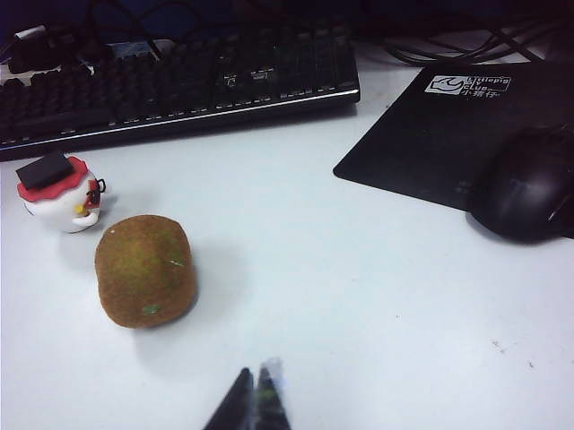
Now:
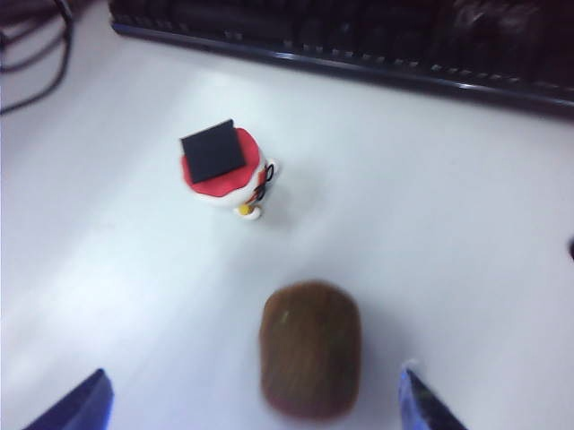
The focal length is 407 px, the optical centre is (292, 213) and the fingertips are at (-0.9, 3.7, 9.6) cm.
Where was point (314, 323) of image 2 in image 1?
[140, 227]
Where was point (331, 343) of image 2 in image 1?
[156, 234]
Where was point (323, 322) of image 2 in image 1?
[147, 225]
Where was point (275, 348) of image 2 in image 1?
[107, 250]
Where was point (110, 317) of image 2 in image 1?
out of view
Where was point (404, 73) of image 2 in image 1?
[198, 116]
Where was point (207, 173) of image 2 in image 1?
[39, 178]
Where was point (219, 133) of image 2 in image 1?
[50, 157]
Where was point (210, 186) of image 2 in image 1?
[44, 192]
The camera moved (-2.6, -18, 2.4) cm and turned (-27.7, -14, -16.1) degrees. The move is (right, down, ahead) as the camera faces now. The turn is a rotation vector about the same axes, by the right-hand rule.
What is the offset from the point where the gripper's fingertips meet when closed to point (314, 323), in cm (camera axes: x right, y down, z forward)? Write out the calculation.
In image 1: (140, 227)
Lens distortion: small
With the camera's turn undone = (140, 227) rotated by (27.7, 14, 16.1) degrees = (266, -9)
Parallax in y = -9 - 323 = -332 px
Pixels from centre = -9 - 213 = -222 px
Depth = (focal length * move down - pixels from centre * move ahead) / parallax = (407 * (-18) - (-222) * 2.4) / (-332) = (-7326 - (-532.8)) / (-332) = -6793.2 / (-332) = 20.5 cm
Right of the camera = (x - centre x) * depth / focal length = (314 - 292) * 20.5 / 407 = 1.1 cm
Down from the camera = (y - centre y) * depth / focal length = (323 - 213) * 20.5 / 407 = 5.5 cm
Offset = (right, down, depth) - fingertips = (1.1, 5.5, 20.5) - (-0.9, 3.7, 9.6) = (2.0, 1.8, 10.9) cm
Would closing now pinch that exact spot? no
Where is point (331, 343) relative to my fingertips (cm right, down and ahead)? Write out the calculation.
In image 1: (156, 234)
Lens distortion: small
With the camera's turn undone = (156, 234) rotated by (27.7, 14, 16.1) degrees = (280, 3)
Parallax in y = 3 - 343 = -340 px
Pixels from centre = 3 - 213 = -210 px
Depth = (focal length * move down - pixels from centre * move ahead) / parallax = (407 * (-18) - (-210) * 2.4) / (-340) = (-7326 - (-504)) / (-340) = -6822 / (-340) = 20.1 cm
Right of the camera = (x - centre x) * depth / focal length = (331 - 292) * 20.1 / 407 = 1.9 cm
Down from the camera = (y - centre y) * depth / focal length = (343 - 213) * 20.1 / 407 = 6.4 cm
Offset = (right, down, depth) - fingertips = (1.9, 6.4, 20.1) - (-0.9, 3.7, 9.6) = (2.8, 2.7, 10.5) cm
Would closing now pinch that exact spot? no
